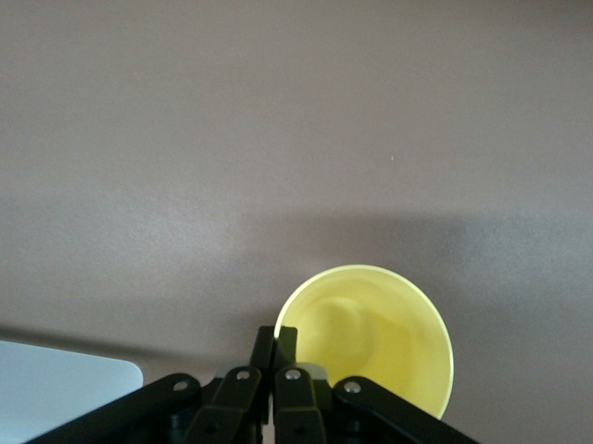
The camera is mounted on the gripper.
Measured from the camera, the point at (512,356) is 9.3 inches away.
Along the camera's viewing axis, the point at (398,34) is 9.6 inches out.
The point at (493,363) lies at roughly 9.2 inches from the camera.
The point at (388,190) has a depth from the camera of 9.4 inches.
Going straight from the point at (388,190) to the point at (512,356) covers 5.4 inches.
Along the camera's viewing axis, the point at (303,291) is 6.6 inches out.
